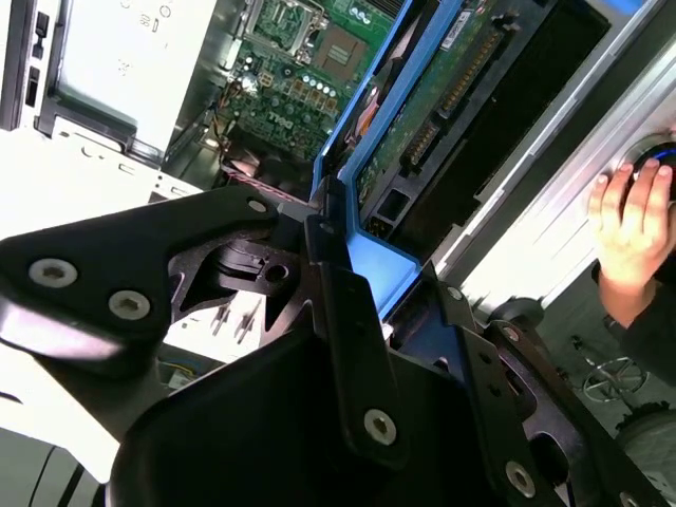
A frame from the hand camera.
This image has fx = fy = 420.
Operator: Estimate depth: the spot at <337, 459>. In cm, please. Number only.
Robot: 6.3
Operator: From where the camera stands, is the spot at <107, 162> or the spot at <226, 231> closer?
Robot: spot at <226, 231>
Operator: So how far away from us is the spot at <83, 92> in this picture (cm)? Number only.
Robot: 27.7
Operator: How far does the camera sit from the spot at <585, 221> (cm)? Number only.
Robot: 53.4
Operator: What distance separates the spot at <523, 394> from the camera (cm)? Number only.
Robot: 10.9
